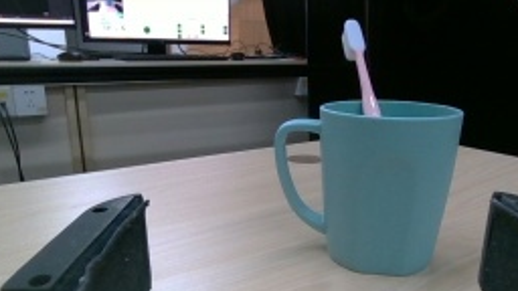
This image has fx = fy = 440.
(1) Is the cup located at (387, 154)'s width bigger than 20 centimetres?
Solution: No.
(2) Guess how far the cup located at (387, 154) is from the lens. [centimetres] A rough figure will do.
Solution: 24 centimetres.
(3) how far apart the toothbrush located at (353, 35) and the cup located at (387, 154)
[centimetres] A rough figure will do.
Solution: 13 centimetres.
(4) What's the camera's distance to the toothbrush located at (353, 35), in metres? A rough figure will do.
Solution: 0.33 metres.
